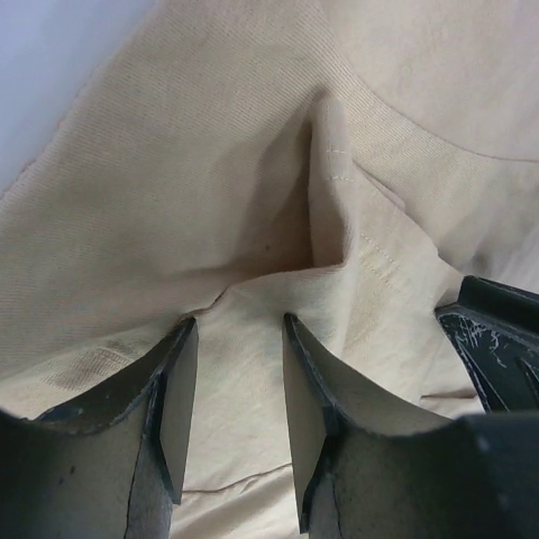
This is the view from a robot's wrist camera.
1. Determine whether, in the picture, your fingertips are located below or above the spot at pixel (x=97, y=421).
Above.
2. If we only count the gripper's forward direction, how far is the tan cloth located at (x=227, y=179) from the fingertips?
0.020 m.
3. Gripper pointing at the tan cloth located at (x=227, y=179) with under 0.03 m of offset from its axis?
No.
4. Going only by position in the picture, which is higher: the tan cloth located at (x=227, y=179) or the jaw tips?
The tan cloth located at (x=227, y=179).
